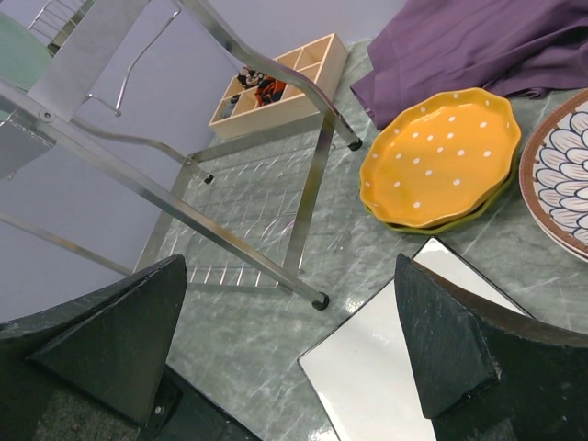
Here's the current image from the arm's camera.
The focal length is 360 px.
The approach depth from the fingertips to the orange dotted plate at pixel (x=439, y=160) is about 10.0 in.
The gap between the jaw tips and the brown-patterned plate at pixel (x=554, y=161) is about 13.1 in.
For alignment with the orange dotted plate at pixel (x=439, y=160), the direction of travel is right.
